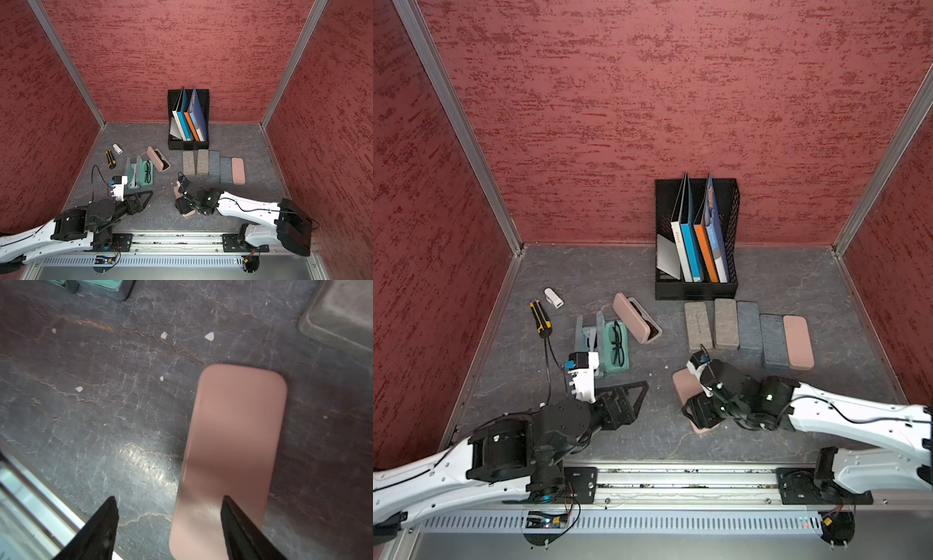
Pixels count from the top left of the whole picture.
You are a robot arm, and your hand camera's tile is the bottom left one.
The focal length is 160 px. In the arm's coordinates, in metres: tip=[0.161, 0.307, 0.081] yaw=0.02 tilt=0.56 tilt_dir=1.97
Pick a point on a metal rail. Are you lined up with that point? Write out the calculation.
Metal rail: at (27, 486)
Spot straight below the gripper: (180, 481)
Error right in the image ≈ -0.201 m
Error up in the image ≈ -0.028 m
Image right, in the arm's axes = (cos(yaw), sin(yaw)) = (cos(0.02), sin(0.02)) = (1.000, 0.020)
Image up, in the arm's axes = (-sin(yaw), cos(yaw)) = (-0.020, 1.000)
Move = error right * image right + error up * image up = -0.201 * (1.000, 0.020) + (-0.028) * (-0.020, 1.000) = (-0.200, -0.032) m
Target = tip + move = (0.161, 0.307) + (-0.200, -0.032) = (-0.039, 0.275) m
Length of the move = sqrt((-0.200)^2 + (-0.032)^2) = 0.203 m
Lined up (within 0.02 m)? 0.203 >= 0.02, so no
